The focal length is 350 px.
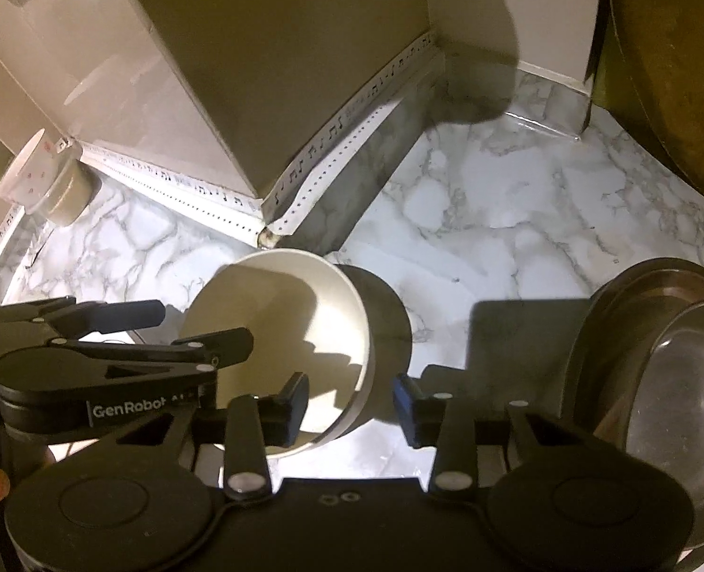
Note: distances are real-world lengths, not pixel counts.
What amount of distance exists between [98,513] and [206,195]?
0.736ft

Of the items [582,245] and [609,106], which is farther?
[609,106]

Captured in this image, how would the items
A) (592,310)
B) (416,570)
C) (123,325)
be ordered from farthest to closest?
(123,325)
(592,310)
(416,570)

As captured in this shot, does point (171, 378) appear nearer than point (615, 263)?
Yes

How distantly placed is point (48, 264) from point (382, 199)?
0.46 m

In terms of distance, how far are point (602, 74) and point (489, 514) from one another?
0.40 meters

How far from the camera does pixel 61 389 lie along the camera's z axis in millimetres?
77

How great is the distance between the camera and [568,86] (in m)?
0.22

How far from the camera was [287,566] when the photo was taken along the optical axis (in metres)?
0.04

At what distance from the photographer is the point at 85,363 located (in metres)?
0.10

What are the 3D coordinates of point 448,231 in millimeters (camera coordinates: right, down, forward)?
(69, -39, 244)

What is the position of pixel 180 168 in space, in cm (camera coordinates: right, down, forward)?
(-12.0, -8.4, 21.8)

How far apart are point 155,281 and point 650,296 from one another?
1.226ft

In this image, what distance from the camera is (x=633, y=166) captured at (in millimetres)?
236

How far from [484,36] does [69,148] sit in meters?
0.51

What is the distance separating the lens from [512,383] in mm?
191

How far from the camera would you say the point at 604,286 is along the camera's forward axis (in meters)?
0.20

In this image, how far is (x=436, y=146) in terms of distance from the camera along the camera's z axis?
0.28 metres

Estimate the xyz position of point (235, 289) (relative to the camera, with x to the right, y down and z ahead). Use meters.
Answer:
(-0.063, 0.002, 0.185)

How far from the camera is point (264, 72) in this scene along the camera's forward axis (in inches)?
5.88

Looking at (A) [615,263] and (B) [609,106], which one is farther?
(B) [609,106]

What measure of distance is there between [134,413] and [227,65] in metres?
0.15

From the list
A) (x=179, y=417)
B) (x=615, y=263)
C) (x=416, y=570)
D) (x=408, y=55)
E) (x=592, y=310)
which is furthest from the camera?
(x=408, y=55)
